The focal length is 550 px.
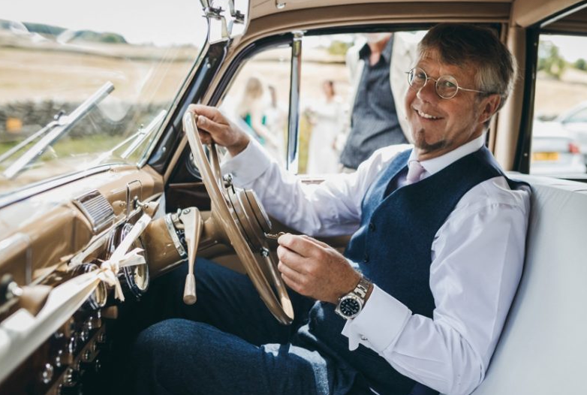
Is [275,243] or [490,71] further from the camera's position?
[275,243]

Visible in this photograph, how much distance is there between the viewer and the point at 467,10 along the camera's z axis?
7.02ft

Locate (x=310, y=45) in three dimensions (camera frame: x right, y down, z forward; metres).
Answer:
(0.07, -0.64, 2.31)

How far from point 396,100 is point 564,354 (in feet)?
5.61

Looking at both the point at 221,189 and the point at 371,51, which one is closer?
the point at 221,189

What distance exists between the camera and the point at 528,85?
228 centimetres

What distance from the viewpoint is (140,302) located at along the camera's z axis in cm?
170

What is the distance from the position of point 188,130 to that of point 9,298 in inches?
27.6

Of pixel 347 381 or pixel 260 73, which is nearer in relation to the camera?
pixel 347 381

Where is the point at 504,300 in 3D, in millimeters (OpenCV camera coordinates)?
(476, 233, 1210)

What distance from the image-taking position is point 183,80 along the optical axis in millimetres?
2057

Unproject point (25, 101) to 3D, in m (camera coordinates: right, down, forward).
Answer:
(-0.58, -0.21, 1.23)

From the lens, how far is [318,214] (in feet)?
6.61

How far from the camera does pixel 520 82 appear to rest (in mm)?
2254

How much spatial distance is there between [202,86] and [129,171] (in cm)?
50

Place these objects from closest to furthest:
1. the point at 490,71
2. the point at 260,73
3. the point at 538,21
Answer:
the point at 490,71, the point at 538,21, the point at 260,73

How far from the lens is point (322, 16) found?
2180 millimetres

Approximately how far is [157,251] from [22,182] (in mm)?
390

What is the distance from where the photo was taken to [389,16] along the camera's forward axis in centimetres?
219

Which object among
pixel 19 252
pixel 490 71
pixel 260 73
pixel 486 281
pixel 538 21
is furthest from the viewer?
pixel 260 73

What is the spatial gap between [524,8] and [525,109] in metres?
0.46

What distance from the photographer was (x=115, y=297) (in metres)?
1.28

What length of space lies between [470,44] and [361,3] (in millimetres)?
728
